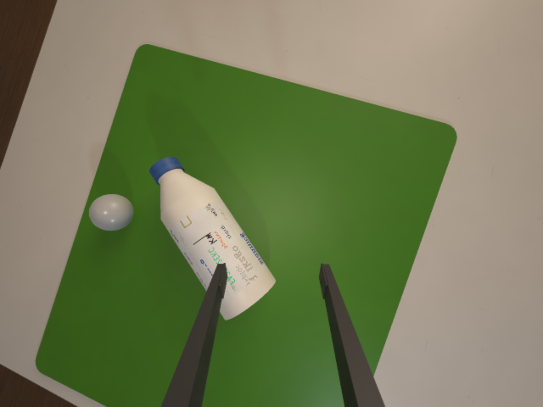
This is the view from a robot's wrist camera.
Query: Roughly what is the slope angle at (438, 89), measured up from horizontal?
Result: 0°
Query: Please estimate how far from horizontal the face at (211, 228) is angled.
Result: 31°
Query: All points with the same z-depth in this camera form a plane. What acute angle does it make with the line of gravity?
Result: 83°
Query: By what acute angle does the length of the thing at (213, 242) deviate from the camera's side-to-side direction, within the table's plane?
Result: 55°
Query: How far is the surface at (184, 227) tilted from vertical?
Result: 83°
